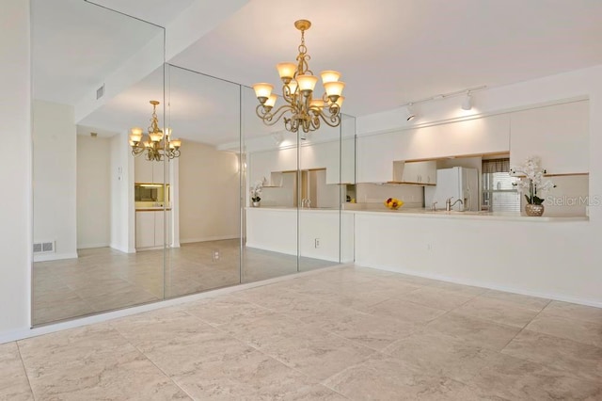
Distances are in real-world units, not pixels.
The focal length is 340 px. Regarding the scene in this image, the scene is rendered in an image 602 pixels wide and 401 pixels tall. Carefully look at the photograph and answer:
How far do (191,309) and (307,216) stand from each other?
2520mm

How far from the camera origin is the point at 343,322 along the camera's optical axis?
129 inches

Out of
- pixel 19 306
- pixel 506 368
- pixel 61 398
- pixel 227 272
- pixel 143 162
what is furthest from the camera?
pixel 227 272

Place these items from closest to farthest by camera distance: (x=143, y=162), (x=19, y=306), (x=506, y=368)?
(x=506, y=368) → (x=19, y=306) → (x=143, y=162)

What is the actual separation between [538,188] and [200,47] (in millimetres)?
4259

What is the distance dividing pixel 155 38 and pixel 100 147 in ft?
4.30

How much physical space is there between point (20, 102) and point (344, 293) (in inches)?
149

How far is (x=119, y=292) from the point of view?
3531mm

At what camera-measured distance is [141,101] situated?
3707mm

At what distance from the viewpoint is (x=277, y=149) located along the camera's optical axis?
504cm

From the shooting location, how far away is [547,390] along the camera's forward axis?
212 cm

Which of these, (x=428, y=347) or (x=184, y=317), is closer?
(x=428, y=347)

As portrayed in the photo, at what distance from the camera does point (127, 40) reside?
3.49m

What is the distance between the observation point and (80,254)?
325 cm

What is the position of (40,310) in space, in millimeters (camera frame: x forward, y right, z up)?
(3018, -2285, -963)

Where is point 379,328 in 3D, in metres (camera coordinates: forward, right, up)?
(3.11, 0.71, -1.16)

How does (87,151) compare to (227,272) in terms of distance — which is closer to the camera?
(87,151)

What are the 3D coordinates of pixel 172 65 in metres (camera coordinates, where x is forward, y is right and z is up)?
(3.83, -1.43, 1.50)

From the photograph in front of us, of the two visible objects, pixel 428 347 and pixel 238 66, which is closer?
pixel 428 347

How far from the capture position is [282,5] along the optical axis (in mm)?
2625

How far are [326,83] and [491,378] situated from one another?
8.26 ft

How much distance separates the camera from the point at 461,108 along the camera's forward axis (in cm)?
489

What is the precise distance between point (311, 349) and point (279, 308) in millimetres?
1055
